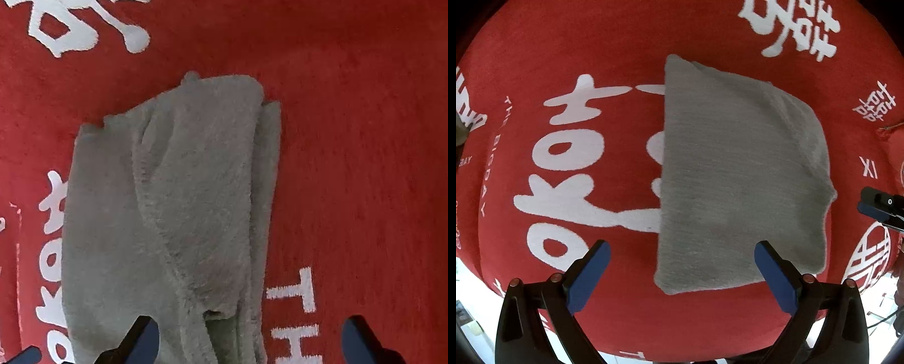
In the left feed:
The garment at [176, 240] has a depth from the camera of 7 inches.
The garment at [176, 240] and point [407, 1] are 10 inches apart.
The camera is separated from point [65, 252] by 11 inches.
